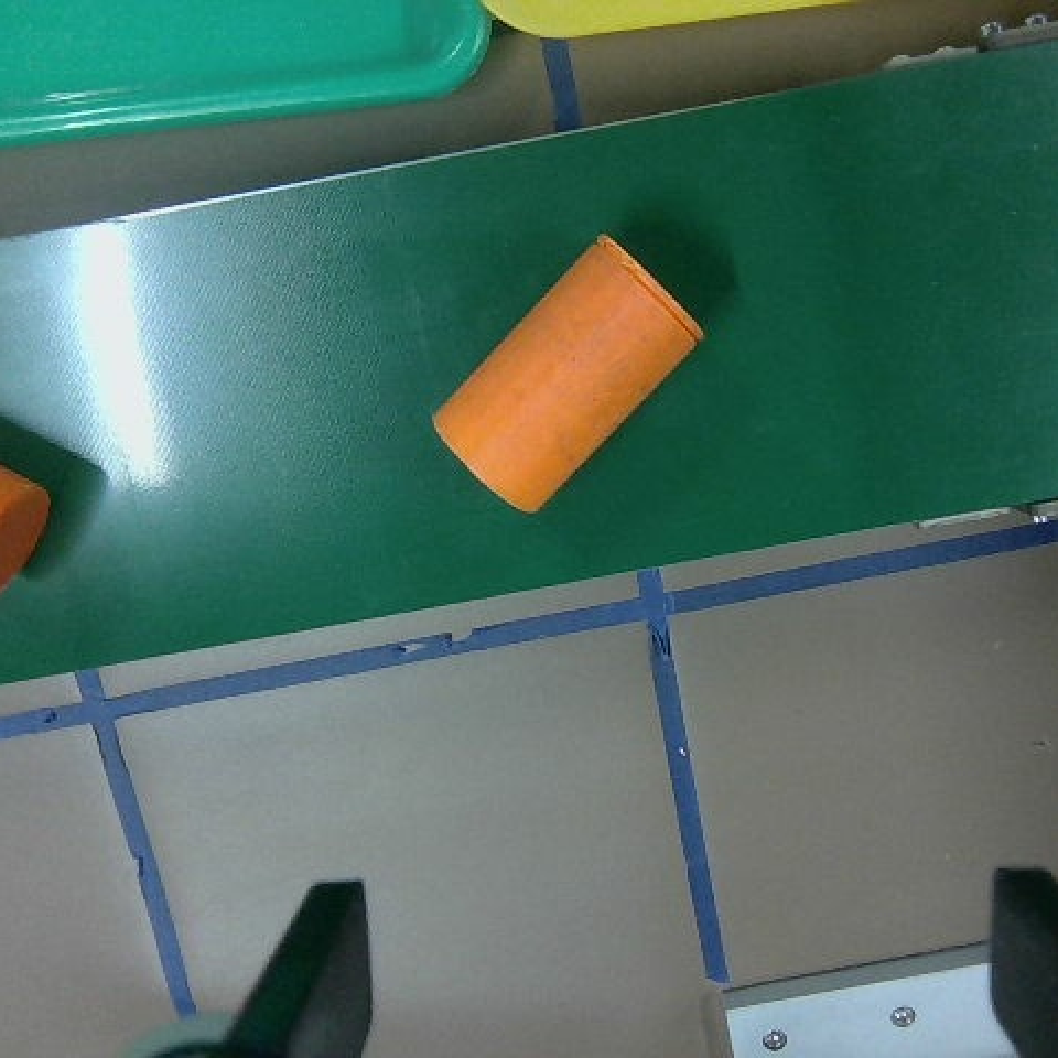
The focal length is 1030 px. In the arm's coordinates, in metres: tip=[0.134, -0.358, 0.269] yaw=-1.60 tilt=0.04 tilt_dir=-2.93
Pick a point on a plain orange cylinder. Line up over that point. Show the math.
Plain orange cylinder: at (605, 336)
Going straight down, the gripper lands at: (621, 570)
Offset right in the picture ~ -0.007 m
Offset up in the picture ~ 0.093 m
Picture right, in the arm's axes = (cos(yaw), sin(yaw)) = (cos(-1.60), sin(-1.60)) = (-0.029, -1.000)
Picture up, in the arm's axes = (-sin(yaw), cos(yaw)) = (1.000, -0.029)
Move = offset right * picture right + offset up * picture up = -0.007 * (-0.029, -1.000) + 0.093 * (1.000, -0.029) = (0.093, 0.004) m
Target = tip + move = (0.134, -0.358) + (0.093, 0.004) = (0.227, -0.354) m
Length of the move = sqrt(0.093**2 + 0.004**2) = 0.093 m
Lined up to begin with (within 0.02 m)? 0.093 >= 0.02, so no
